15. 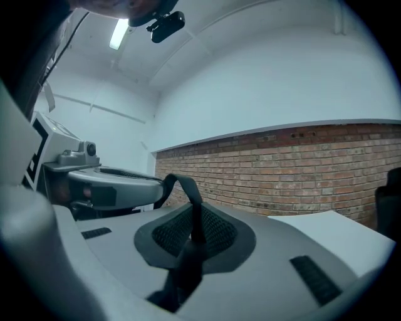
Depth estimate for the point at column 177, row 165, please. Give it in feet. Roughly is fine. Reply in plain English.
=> Depth: 5 feet.
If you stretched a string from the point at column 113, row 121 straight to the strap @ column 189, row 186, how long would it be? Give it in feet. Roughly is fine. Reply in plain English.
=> 8 feet
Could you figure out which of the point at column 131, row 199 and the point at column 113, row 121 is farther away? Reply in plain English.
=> The farther one is the point at column 113, row 121.
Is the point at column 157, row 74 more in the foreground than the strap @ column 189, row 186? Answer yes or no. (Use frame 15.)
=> no
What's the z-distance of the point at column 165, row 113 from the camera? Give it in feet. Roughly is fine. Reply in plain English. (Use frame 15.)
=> Its depth is about 6 feet.
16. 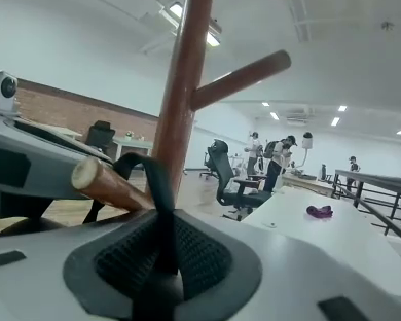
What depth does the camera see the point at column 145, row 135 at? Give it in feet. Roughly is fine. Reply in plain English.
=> Roughly 12 feet from the viewpoint.
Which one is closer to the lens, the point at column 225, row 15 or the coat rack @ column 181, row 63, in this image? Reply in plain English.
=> The nearer one is the coat rack @ column 181, row 63.
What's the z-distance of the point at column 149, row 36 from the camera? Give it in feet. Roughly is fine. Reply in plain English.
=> The depth is 9 feet.
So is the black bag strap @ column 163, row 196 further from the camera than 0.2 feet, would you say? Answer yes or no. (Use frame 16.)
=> yes
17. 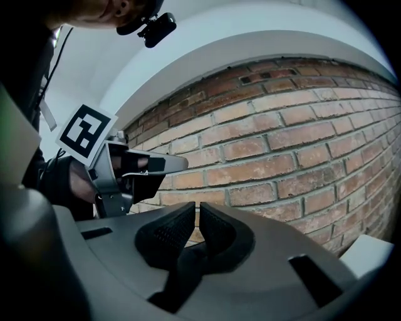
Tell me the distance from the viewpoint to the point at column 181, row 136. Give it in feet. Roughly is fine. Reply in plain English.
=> Looks like 1 foot.
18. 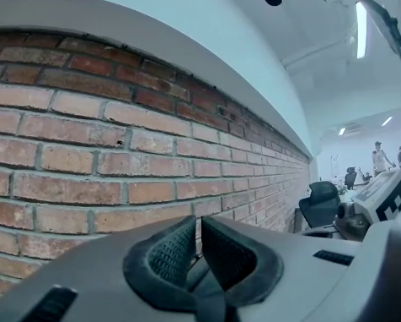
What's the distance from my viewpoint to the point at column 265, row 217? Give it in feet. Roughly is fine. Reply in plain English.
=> Around 2 feet.
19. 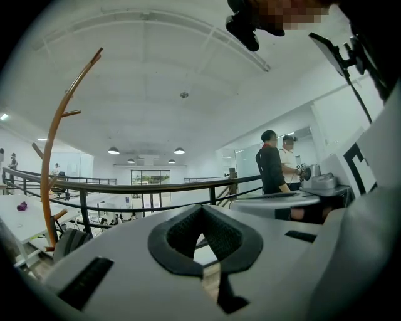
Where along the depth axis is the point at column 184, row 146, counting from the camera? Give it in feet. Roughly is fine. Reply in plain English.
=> About 19 feet from the camera.
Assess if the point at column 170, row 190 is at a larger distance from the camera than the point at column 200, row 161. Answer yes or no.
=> no
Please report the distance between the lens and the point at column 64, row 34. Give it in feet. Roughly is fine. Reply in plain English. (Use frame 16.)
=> 5 feet, roughly.
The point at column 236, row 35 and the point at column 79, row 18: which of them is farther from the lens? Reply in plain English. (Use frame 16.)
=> The farther one is the point at column 236, row 35.
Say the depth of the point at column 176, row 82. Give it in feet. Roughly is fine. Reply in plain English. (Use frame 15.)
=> The camera is 6 feet from the point at column 176, row 82.
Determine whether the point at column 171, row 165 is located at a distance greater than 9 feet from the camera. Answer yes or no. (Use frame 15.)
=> no
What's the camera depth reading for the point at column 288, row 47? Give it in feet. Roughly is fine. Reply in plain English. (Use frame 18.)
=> 5 feet.
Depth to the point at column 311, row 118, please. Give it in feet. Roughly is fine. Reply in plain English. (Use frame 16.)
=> 16 feet from the camera.
